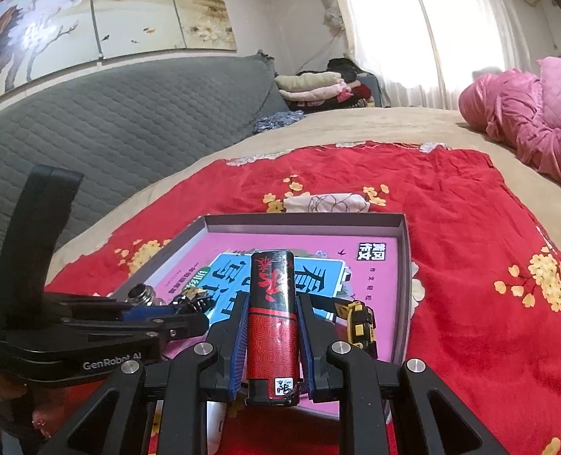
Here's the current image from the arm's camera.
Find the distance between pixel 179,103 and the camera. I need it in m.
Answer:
0.969 m.
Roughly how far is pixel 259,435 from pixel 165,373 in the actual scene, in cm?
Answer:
11.1 cm.
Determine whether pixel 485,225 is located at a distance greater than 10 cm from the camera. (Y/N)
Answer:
Y.
